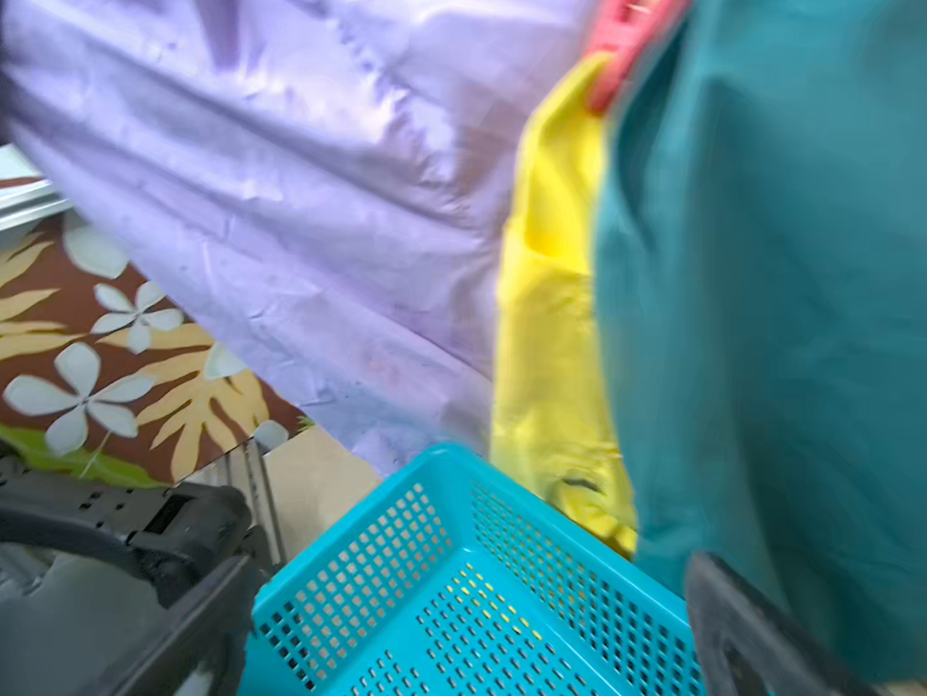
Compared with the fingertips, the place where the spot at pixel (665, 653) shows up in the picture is lower.
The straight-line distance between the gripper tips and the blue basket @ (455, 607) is 37.0 cm.
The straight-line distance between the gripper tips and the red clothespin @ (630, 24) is 16.9 cm.
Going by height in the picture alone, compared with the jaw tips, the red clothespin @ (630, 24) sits higher.
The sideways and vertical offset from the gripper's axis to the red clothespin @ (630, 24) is 5.4 cm right and 10.8 cm up.
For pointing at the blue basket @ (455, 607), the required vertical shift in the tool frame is down.
